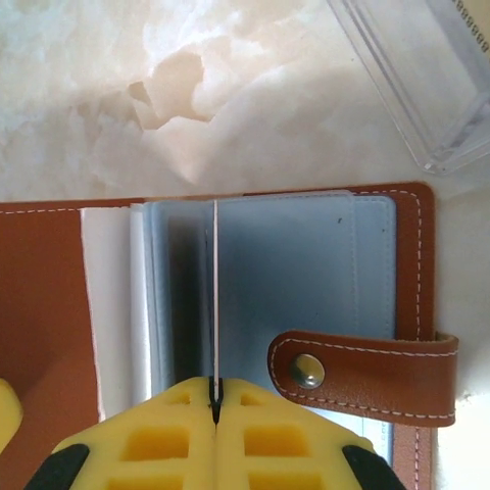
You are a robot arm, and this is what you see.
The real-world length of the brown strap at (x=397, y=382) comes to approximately 4 cm.
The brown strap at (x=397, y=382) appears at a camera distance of 10 cm.
